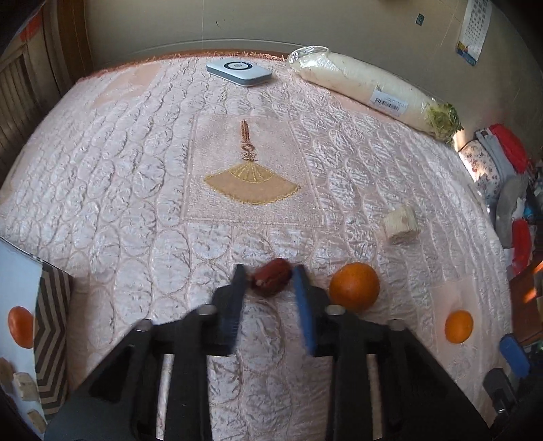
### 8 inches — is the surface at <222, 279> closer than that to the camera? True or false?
True.

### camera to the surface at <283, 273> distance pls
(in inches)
4.8 inches.

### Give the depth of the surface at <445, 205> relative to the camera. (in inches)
7.8 inches.

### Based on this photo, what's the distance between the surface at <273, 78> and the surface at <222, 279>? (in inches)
11.7 inches.

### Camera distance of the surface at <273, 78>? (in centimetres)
26.9 centimetres.

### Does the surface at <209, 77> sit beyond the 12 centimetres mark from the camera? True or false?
True.

